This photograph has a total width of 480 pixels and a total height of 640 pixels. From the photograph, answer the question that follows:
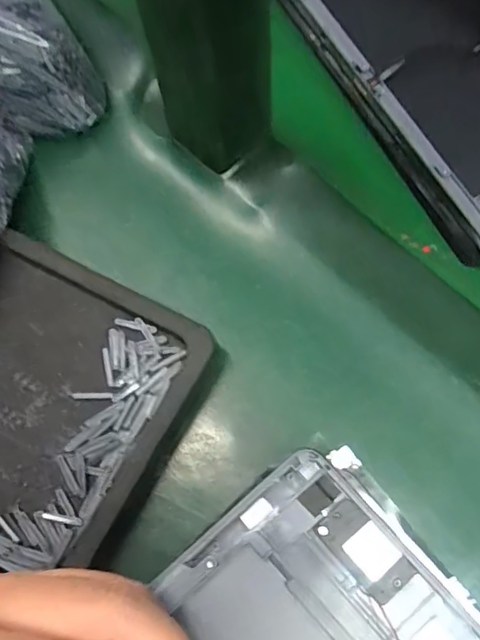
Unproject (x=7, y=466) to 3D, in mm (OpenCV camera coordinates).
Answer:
(-112, 73, 273)

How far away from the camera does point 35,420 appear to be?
28.2 cm

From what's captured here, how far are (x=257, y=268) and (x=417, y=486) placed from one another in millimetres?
142

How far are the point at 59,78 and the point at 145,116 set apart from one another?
47 millimetres

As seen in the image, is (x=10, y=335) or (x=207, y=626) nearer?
(x=207, y=626)

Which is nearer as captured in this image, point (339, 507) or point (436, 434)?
point (339, 507)

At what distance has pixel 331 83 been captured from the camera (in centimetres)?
32.1

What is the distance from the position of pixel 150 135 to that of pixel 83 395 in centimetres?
15.9

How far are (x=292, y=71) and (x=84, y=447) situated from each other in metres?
0.222

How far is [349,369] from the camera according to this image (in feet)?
0.924

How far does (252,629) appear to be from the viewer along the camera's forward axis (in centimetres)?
18.7

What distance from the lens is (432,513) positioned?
0.249 m

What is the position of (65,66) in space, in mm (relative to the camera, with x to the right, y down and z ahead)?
(-90, -130, 331)

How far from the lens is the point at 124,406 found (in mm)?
278

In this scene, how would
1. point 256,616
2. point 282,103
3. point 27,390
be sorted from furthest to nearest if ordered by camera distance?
1. point 282,103
2. point 27,390
3. point 256,616

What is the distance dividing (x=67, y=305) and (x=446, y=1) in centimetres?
28.3

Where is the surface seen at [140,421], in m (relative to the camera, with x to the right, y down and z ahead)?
(-0.048, 0.052, 0.274)

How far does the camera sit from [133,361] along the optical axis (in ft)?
0.940

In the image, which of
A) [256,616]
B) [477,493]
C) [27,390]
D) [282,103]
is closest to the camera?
[256,616]

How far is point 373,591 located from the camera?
0.183m

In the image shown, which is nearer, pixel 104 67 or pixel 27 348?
pixel 27 348

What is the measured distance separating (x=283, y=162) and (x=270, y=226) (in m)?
0.039

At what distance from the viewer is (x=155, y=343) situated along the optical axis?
289 mm
